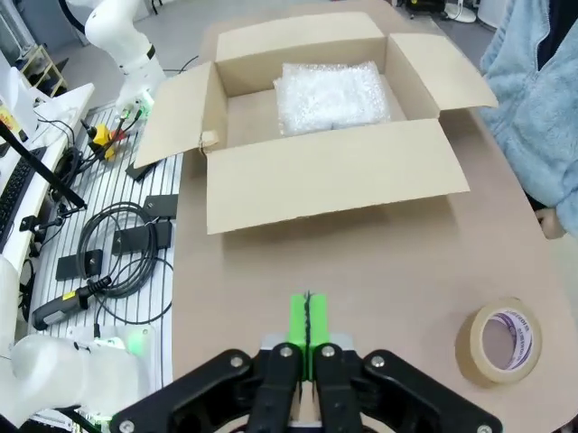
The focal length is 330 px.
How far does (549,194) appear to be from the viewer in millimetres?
517

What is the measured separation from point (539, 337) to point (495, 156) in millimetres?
336

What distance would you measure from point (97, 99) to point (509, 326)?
3056 millimetres

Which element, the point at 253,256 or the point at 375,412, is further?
the point at 253,256

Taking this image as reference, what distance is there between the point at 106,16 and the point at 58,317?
2.291ft

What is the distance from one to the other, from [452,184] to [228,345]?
1.177 feet

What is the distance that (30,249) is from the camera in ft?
2.32

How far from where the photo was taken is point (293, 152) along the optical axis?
1.378ft

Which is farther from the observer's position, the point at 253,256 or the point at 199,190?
the point at 199,190

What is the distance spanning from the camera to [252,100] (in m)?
0.64

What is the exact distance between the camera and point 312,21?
1.975ft

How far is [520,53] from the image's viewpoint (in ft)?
1.50

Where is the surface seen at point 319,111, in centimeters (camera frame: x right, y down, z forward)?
(4.7, -18.1, 49.7)

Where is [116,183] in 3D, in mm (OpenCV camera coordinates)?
(-473, -109, 786)

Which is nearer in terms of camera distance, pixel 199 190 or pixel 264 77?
pixel 199 190

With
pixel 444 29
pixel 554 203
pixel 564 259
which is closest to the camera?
pixel 554 203

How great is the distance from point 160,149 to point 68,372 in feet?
1.19

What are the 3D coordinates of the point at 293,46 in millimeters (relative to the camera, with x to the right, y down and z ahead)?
(6, -342, 558)

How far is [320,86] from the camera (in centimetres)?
52.7

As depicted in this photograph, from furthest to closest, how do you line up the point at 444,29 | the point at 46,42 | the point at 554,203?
the point at 46,42
the point at 444,29
the point at 554,203

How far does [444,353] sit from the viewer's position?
1.182 feet

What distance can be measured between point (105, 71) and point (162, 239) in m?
2.96

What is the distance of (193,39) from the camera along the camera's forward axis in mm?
2556
